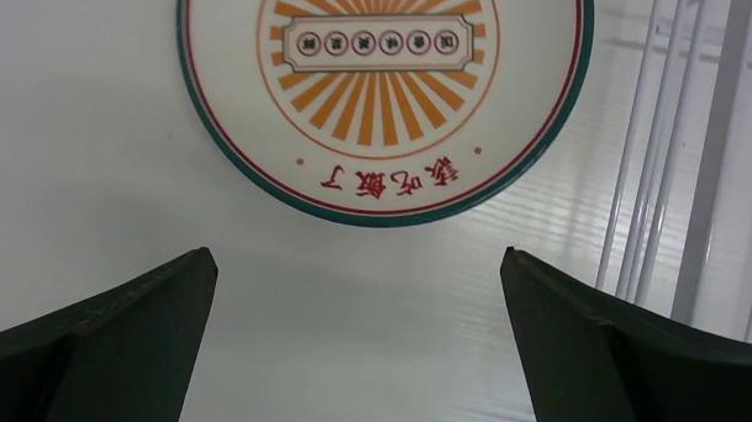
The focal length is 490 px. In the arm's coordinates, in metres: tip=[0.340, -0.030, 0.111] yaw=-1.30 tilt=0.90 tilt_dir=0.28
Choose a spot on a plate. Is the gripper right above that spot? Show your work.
Plate: at (385, 58)
Where the gripper would land: (365, 242)
Gap right in the picture ~ 0.011 m
Gap up in the picture ~ 0.093 m
Picture right, in the arm's axes = (cos(yaw), sin(yaw)) = (cos(-1.30), sin(-1.30)) = (0.267, -0.964)
Picture up, in the arm's axes = (-sin(yaw), cos(yaw)) = (0.964, 0.267)
Move = gap right * picture right + gap up * picture up = 0.011 * (0.267, -0.964) + 0.093 * (0.964, 0.267) = (0.093, 0.014) m
New position = tip + move = (0.340, -0.030) + (0.093, 0.014) = (0.433, -0.016) m
Distance to move = sqrt(0.093**2 + 0.014**2) = 0.094 m
Lined up (within 0.02 m)? 0.094 >= 0.02, so no
